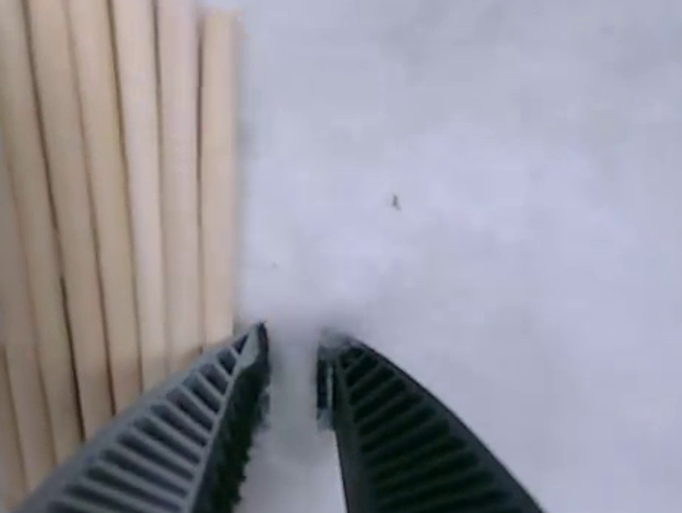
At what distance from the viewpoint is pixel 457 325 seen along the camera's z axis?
0.127m

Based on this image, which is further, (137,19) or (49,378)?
(49,378)

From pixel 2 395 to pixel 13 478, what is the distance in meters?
0.020

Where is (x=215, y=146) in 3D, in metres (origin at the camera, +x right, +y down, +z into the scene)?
(-0.021, -0.018, 0.109)

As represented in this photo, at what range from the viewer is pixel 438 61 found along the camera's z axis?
10.7 centimetres

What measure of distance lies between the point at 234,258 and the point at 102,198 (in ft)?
0.083

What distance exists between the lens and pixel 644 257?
0.122m

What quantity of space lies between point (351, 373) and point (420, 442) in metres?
0.021

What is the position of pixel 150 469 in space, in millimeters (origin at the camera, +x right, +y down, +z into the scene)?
(-26, 29, 91)

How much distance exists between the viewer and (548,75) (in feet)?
0.354

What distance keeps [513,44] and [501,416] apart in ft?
0.236

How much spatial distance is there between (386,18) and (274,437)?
3.33 inches

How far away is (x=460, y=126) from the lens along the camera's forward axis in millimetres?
111

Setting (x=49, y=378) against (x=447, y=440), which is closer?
(x=447, y=440)

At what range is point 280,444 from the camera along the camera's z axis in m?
0.139

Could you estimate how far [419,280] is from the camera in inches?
4.84

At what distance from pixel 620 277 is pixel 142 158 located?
8.7 centimetres

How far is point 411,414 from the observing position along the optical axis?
0.104 m

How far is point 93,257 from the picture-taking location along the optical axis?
0.382 ft

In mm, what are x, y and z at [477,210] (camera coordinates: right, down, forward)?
(24, -8, 117)
